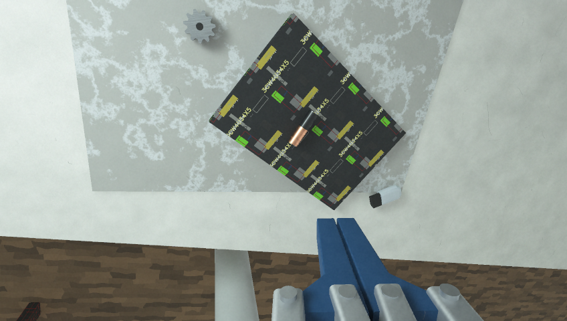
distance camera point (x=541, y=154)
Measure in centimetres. Point (x=541, y=154) is at a depth of 51.3 cm.
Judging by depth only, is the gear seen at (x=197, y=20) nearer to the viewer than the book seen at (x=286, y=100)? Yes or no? Yes
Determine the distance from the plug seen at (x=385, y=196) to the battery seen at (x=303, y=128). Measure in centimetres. Measured point to point, the plug seen at (x=385, y=196) and the battery seen at (x=303, y=128) are 19.5 cm apart.
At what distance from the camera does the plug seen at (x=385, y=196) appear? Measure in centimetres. Looking through the camera, the plug seen at (x=385, y=196) is about 44.4 cm away.
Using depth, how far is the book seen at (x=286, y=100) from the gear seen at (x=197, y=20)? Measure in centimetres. The gear seen at (x=197, y=20) lies at a distance from the book seen at (x=286, y=100) of about 13.3 cm.
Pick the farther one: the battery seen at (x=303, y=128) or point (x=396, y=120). Of the two, the battery seen at (x=303, y=128) and point (x=396, y=120), the farther is point (x=396, y=120).
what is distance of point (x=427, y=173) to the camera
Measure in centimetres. The z-distance from the camera to point (x=427, y=173) is 46.6 cm.
